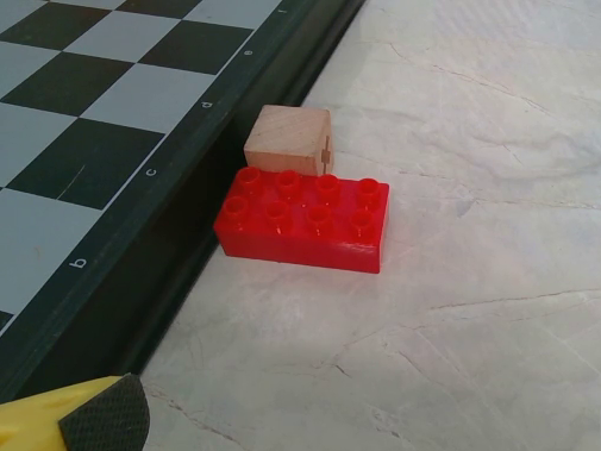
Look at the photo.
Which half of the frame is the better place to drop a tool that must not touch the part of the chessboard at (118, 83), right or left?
Right
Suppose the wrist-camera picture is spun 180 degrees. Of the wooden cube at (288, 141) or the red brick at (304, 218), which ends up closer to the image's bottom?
The wooden cube
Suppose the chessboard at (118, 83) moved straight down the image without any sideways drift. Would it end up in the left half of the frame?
Yes
